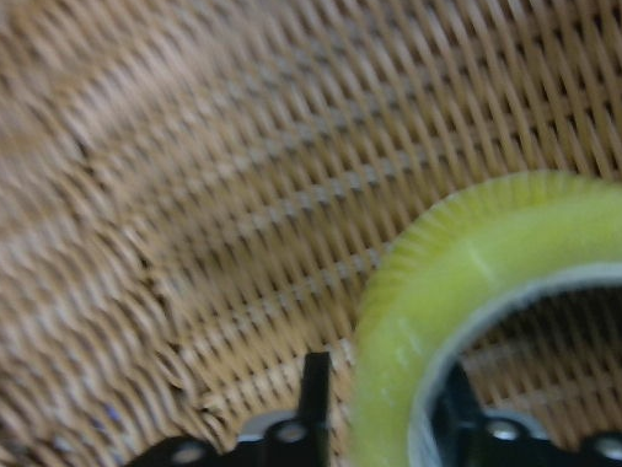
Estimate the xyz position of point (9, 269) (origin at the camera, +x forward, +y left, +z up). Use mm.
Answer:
(157, 80, -10)

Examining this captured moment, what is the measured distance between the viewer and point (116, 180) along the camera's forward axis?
17.5 centimetres

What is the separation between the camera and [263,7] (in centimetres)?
16.2

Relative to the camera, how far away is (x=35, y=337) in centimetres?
15.7

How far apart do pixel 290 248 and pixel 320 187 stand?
0.83 inches

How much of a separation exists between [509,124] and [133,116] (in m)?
0.109

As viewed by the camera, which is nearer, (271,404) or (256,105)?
(256,105)

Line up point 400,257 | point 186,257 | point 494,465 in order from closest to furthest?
point 494,465 → point 400,257 → point 186,257

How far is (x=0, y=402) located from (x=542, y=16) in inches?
6.87

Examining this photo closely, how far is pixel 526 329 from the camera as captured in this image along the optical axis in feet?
0.577

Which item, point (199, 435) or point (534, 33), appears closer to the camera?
point (534, 33)

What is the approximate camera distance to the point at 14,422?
148mm

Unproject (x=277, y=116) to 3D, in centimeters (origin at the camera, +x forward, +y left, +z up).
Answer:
(16.8, 1.0, 3.4)

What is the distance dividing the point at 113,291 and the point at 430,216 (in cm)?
9.6

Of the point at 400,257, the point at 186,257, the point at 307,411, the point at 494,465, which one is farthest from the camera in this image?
the point at 186,257

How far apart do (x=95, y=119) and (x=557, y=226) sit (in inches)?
5.12

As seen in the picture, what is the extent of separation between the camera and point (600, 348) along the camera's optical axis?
6.87 inches

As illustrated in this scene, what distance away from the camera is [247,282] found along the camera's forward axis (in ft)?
0.589

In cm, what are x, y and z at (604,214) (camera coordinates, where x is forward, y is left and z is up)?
(11.7, -6.1, 0.4)

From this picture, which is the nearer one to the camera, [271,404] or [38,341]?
[38,341]

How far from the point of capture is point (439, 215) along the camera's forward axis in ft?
0.509

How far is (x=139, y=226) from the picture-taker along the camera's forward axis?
0.178 metres

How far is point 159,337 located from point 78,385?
2.7cm
